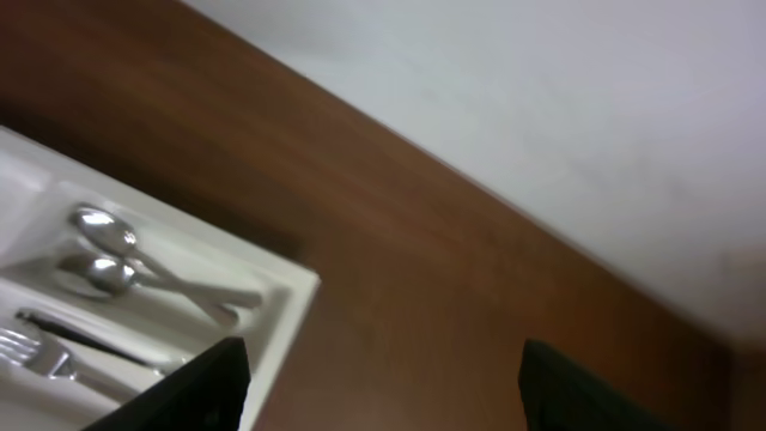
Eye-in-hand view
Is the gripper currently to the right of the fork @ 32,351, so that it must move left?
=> Yes
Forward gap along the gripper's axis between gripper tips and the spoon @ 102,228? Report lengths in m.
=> Approximately 0.270 m
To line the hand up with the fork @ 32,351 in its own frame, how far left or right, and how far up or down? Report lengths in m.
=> Left: 0.320 m, down: 0.190 m
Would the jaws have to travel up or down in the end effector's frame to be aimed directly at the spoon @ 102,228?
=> Down
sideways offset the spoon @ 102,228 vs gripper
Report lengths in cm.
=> Left: 27.8 cm
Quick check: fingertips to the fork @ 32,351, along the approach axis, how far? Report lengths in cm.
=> Approximately 19.5 cm
